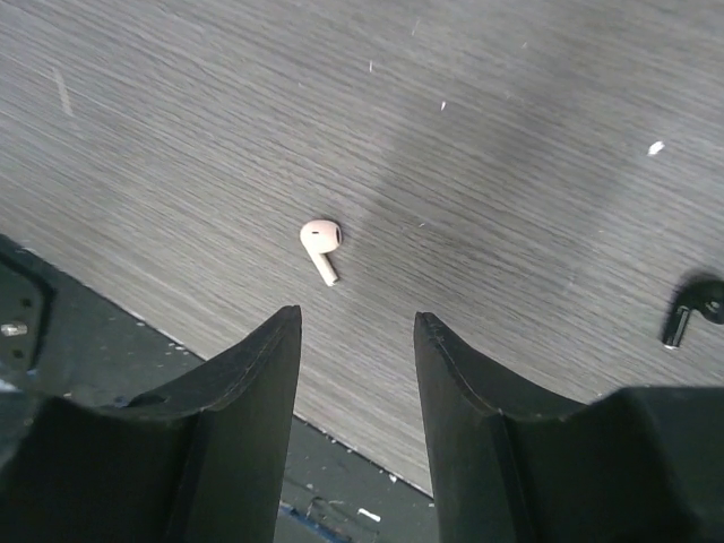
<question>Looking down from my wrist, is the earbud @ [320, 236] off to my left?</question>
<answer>yes</answer>
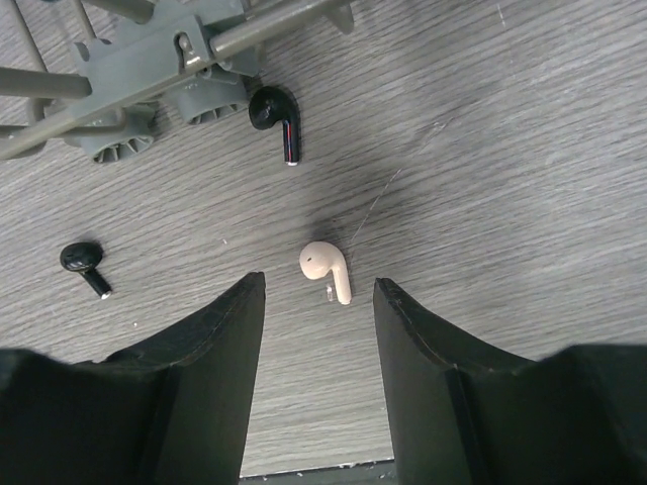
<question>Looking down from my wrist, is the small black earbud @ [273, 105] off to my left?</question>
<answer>yes</answer>
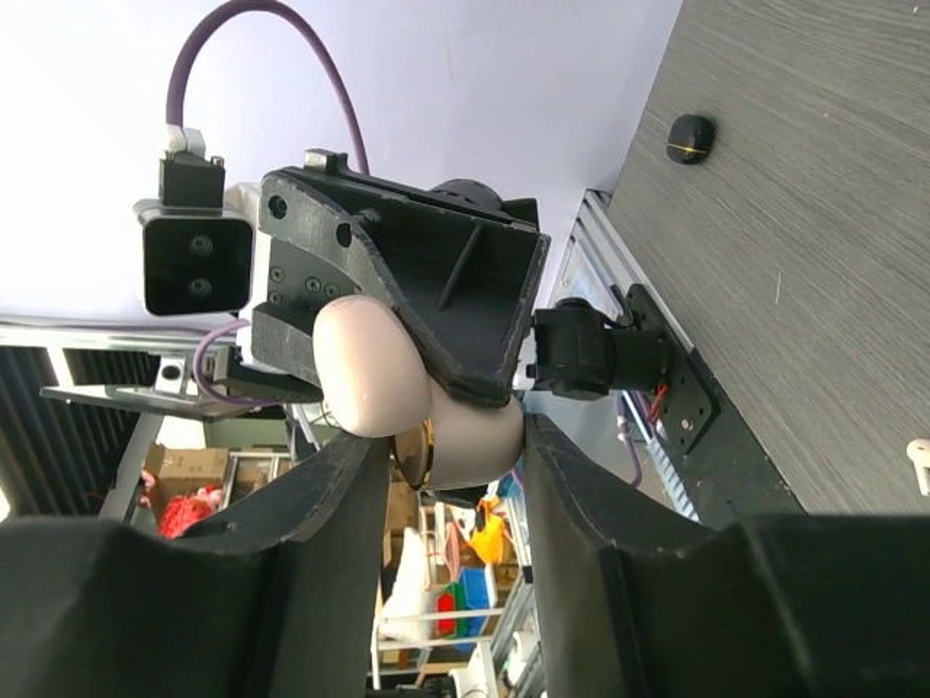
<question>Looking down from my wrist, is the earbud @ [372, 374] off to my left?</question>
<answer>yes</answer>
